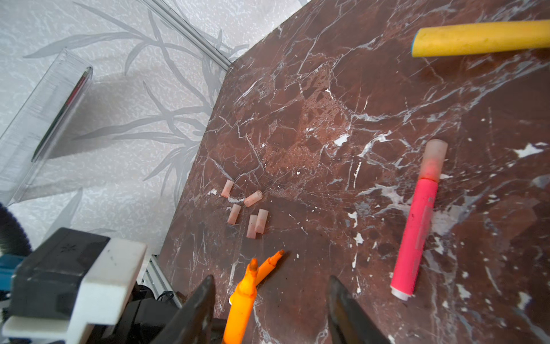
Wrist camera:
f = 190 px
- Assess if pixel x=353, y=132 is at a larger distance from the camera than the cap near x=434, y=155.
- yep
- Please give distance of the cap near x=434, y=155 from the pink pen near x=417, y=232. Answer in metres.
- approx 0.069 metres
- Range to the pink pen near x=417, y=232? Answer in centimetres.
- Depth: 16.6 centimetres.
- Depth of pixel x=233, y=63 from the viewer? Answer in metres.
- Looks like 0.731 metres.
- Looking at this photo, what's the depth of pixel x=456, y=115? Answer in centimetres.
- Roughly 18.5 centimetres from the viewpoint.
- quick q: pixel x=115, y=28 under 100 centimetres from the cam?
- yep
